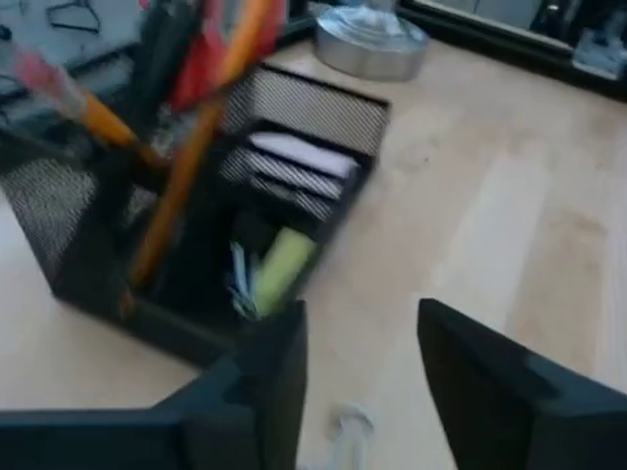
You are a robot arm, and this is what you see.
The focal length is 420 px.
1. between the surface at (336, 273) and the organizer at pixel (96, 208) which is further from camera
The surface at (336, 273).
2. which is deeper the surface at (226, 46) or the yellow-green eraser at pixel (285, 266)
The yellow-green eraser at pixel (285, 266).
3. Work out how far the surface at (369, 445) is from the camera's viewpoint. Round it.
Approximately 0.17m.
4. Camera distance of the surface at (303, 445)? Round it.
Approximately 0.17m.
